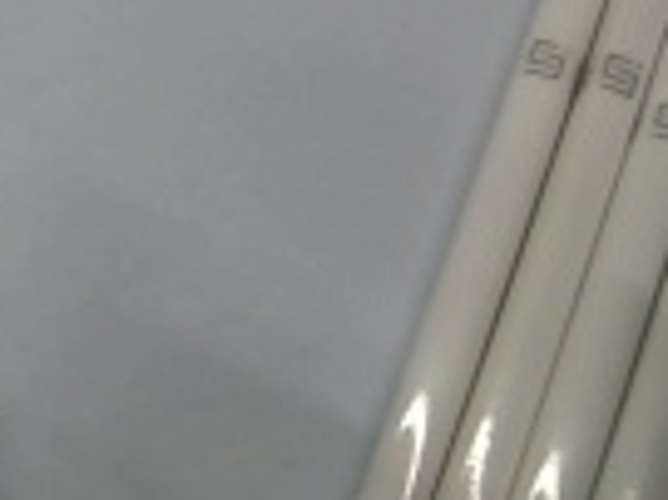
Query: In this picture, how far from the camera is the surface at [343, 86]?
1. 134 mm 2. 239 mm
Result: 1. 134 mm
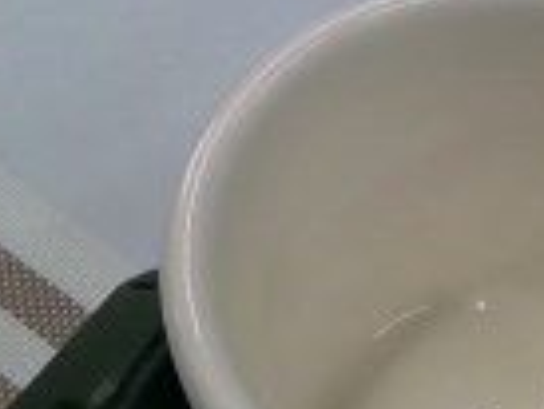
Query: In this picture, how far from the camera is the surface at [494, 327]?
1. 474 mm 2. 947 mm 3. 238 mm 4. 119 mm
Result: 4. 119 mm
